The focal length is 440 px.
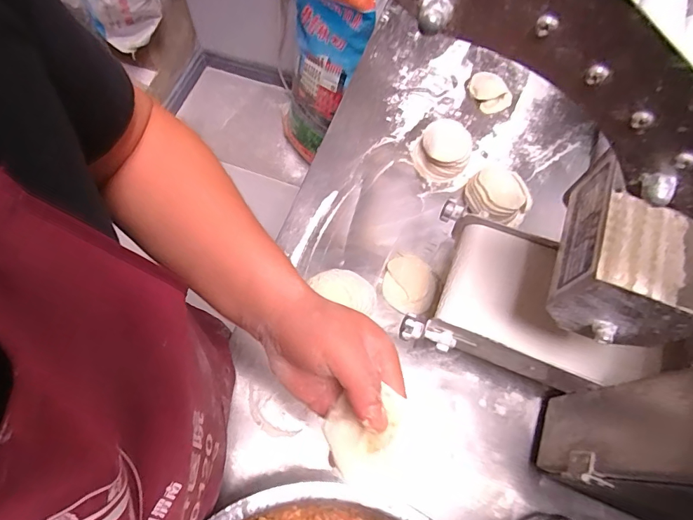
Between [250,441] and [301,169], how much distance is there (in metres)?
1.206

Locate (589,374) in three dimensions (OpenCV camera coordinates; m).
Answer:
(0.236, 0.112, 0.461)

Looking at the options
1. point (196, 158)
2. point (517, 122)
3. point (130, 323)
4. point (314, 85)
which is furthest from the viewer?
point (314, 85)

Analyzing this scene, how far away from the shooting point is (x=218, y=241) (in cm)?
31.9

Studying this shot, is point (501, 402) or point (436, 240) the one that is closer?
point (501, 402)

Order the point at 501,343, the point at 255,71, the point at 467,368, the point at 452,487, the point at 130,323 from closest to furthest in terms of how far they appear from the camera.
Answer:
the point at 130,323
the point at 501,343
the point at 452,487
the point at 467,368
the point at 255,71

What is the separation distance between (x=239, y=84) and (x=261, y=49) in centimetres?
18.1

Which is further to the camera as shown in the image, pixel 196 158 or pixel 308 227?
pixel 308 227

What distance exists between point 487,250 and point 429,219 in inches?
5.20

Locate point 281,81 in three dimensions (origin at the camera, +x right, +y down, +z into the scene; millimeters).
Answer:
(-256, -690, 1677)

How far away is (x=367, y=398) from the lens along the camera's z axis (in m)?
0.266

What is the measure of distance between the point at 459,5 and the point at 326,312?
0.183 metres

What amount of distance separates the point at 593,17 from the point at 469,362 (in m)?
0.462

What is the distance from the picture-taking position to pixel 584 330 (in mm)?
396

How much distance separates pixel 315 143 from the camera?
4.778 ft

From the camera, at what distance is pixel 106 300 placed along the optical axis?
0.698 feet

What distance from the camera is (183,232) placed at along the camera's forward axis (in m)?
0.317

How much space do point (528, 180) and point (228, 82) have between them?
1417 millimetres

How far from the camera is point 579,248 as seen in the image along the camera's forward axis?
0.370 m

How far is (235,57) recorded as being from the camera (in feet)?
5.546

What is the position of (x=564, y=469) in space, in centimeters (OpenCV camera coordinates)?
(21.5, 20.9, 46.6)

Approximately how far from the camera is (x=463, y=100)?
29.55 inches

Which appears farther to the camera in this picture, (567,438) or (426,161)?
(426,161)
